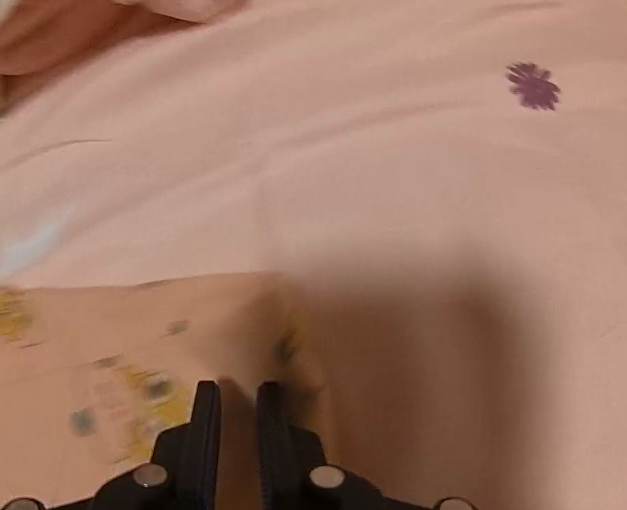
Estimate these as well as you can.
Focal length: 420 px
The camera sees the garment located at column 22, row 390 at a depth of 5 inches.
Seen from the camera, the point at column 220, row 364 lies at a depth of 5 inches.
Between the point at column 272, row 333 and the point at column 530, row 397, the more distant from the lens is the point at column 272, row 333.
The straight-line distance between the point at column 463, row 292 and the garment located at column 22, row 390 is 7 inches.
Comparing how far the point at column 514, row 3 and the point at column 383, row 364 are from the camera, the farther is the point at column 514, row 3.
